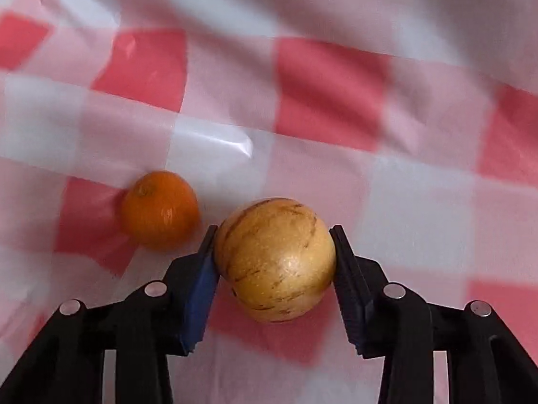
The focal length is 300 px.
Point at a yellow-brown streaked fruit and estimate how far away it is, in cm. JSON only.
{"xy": [274, 262], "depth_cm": 9.2}
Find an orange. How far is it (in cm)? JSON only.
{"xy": [160, 210], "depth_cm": 13.7}
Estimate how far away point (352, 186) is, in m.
0.157
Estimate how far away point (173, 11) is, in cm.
15.6
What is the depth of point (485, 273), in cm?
11.0
